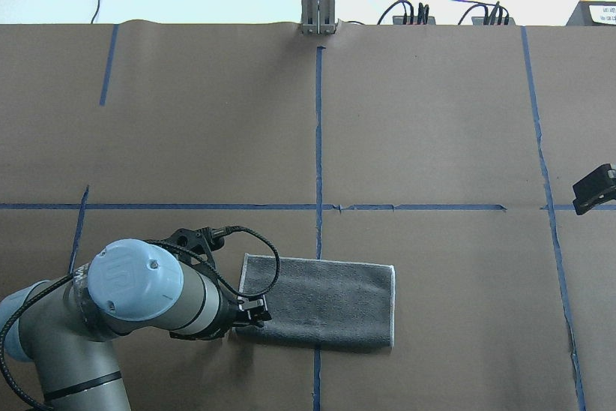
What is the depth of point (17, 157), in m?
0.93
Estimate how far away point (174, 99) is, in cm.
97.6
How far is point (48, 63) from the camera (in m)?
1.00
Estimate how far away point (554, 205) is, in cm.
89.9
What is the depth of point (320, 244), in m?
0.87
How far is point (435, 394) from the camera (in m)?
0.79
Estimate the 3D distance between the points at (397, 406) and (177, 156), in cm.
57.0
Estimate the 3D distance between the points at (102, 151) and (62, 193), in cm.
10.3
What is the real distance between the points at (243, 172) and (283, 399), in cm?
40.2
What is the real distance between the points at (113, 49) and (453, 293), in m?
0.79
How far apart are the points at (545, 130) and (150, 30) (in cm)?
77.8
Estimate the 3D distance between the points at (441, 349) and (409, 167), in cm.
32.6
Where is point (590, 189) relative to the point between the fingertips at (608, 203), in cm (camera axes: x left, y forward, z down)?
6.4, -7.9, -0.7
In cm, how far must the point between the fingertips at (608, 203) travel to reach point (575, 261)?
18.5
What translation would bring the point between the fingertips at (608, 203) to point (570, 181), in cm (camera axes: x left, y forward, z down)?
-5.4, 22.8, -6.8
